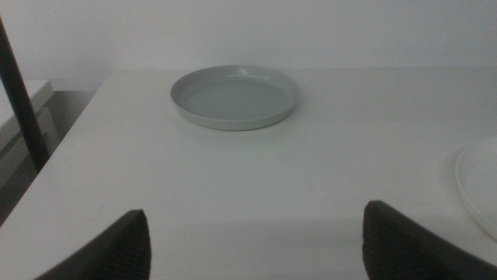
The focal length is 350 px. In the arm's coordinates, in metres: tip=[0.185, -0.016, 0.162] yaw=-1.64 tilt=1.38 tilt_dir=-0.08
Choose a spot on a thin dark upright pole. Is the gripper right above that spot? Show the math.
Thin dark upright pole: at (19, 101)
Where the gripper would land: below the image
Offset right in the image ~ -0.241 m
Offset up in the image ~ 0.254 m
Image right, in the arm's axes = (cos(yaw), sin(yaw)) = (cos(-1.64), sin(-1.64)) = (-0.069, -0.998)
Image up, in the arm's axes = (-sin(yaw), cos(yaw)) = (0.998, -0.069)
Move = offset right * image right + offset up * image up = -0.241 * (-0.069, -0.998) + 0.254 * (0.998, -0.069) = (0.270, 0.223) m
Target = tip + move = (0.185, -0.016) + (0.270, 0.223) = (0.455, 0.207) m
Distance to move = sqrt(0.270**2 + 0.223**2) = 0.350 m
Lined up (within 0.02 m)? 0.350 >= 0.02, so no
